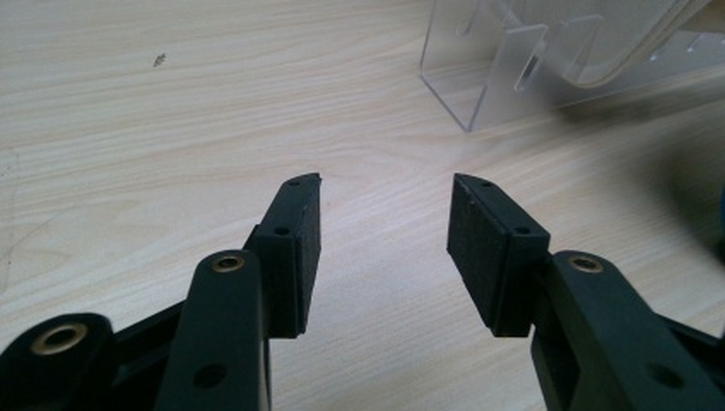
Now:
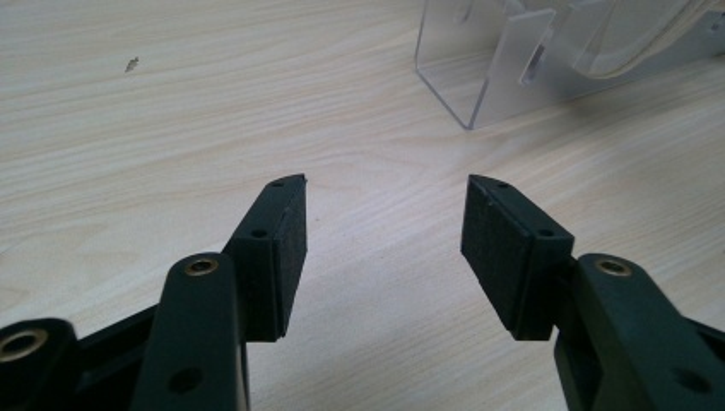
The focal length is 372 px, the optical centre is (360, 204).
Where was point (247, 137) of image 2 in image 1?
[265, 129]
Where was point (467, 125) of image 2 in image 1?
[466, 127]
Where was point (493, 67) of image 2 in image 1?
[490, 74]
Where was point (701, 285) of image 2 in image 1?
[669, 273]
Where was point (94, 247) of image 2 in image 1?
[128, 220]
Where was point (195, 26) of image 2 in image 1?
[217, 27]
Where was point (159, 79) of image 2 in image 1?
[185, 74]
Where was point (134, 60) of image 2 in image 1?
[161, 56]
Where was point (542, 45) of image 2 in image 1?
[536, 56]
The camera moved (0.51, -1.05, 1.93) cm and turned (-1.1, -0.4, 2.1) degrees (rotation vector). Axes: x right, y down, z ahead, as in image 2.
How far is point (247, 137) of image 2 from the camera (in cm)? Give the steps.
Same point in image 1: (265, 129)
Lens distortion: small
With the camera's turn undone = (265, 129) rotated by (1.1, 0.4, -2.1) degrees = (265, 125)
Parallax in x = 265 - 247 = 18 px
Pixels from centre = 265 - 360 = -95 px
Depth = (focal length * move right - pixels from centre * move ahead) / parallax = (372 * 0.51 - (-95) * 1.93) / 18 = (189.72 - (-183.35)) / 18 = 373.07 / 18 = 20.7 cm
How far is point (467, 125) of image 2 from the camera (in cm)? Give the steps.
Same point in image 1: (466, 127)
Lens distortion: small
With the camera's turn undone = (466, 127) rotated by (1.1, 0.4, -2.1) degrees = (466, 115)
Parallax in y = 115 - 125 = -10 px
Pixels from centre = 115 - 204 = -89 px
Depth = (focal length * move down - pixels from centre * move ahead) / parallax = (372 * (-1.05) - (-89) * 1.93) / (-10) = (-390.6 - (-171.77)) / (-10) = -218.83 / (-10) = 21.9 cm
